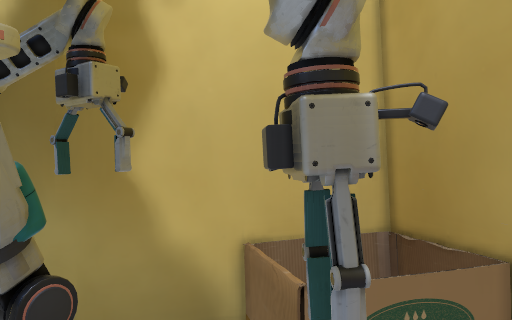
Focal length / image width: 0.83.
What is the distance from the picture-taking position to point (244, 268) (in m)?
1.041

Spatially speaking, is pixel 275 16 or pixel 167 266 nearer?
pixel 275 16

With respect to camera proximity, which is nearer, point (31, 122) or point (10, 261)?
point (10, 261)

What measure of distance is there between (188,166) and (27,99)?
1.241ft

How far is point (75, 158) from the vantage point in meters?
0.958

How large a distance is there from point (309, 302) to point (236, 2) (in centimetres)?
84.1

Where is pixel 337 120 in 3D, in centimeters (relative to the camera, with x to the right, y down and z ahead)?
(5.9, -2.9, 31.3)

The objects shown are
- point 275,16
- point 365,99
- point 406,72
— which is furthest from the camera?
point 406,72

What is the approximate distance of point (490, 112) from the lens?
0.785 meters

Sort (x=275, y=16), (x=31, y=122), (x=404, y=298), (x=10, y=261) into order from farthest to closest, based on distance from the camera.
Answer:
1. (x=31, y=122)
2. (x=404, y=298)
3. (x=10, y=261)
4. (x=275, y=16)

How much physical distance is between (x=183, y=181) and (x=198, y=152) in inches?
3.04

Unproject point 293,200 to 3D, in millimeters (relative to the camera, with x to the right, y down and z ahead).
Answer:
(94, 101, 1074)

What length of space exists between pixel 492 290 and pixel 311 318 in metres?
0.497

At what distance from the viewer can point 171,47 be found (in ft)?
3.322

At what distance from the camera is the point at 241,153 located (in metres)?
1.046

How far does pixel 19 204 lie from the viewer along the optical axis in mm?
380

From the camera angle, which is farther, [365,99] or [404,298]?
[404,298]

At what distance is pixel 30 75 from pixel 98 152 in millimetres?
220

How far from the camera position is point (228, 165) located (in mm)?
1038

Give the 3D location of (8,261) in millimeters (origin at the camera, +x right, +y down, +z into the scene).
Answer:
(-225, 92, 390)

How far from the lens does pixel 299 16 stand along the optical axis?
33.0 centimetres

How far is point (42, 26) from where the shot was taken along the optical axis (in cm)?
70.3

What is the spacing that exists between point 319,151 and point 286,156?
38 millimetres
